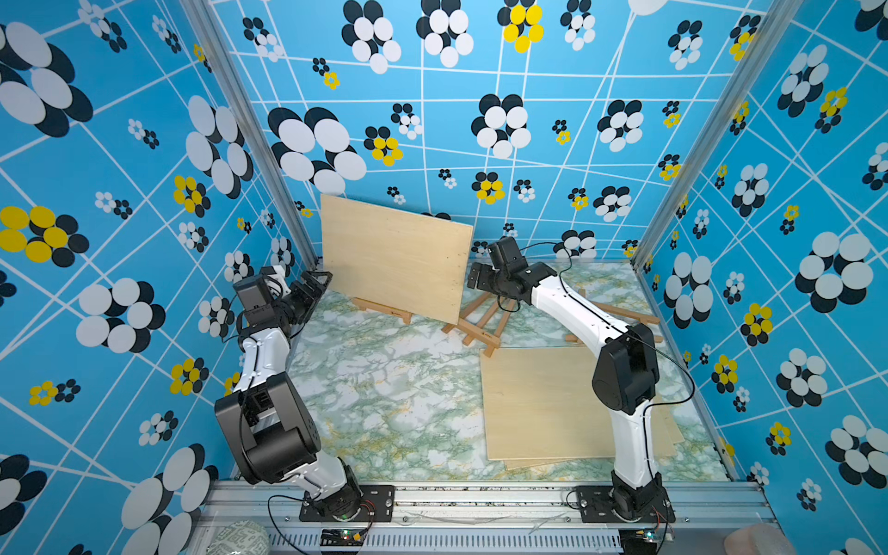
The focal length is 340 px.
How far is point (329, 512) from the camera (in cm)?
68.2
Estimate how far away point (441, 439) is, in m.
0.85
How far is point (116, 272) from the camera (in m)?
0.55
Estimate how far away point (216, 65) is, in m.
0.76
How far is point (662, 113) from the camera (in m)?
0.88
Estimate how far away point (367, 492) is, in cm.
76.5
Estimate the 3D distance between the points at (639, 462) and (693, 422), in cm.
37.7
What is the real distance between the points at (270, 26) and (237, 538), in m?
1.08
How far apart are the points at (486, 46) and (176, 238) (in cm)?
77.9
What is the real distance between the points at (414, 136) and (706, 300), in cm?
91.9
